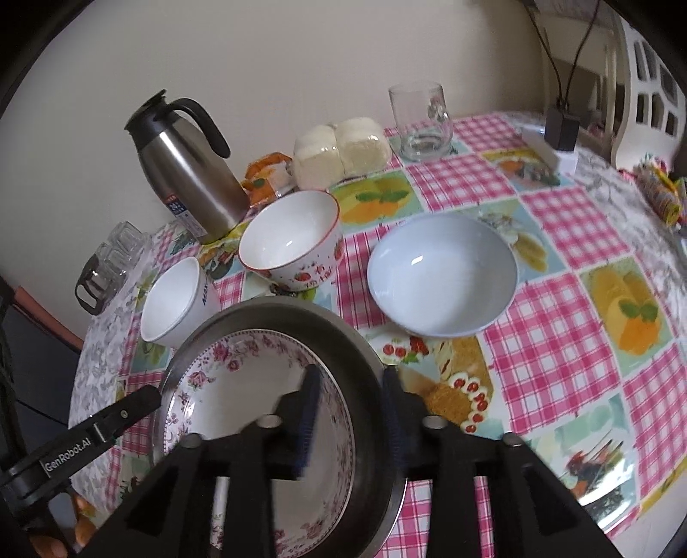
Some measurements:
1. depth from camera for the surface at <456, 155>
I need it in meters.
0.340 m
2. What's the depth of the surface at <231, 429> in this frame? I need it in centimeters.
19.3 cm
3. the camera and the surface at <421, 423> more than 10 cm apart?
no
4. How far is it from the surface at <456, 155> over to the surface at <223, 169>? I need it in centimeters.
37.3 cm
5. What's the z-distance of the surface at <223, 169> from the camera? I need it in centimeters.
35.8 cm
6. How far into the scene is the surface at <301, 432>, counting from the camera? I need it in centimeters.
7.2 cm
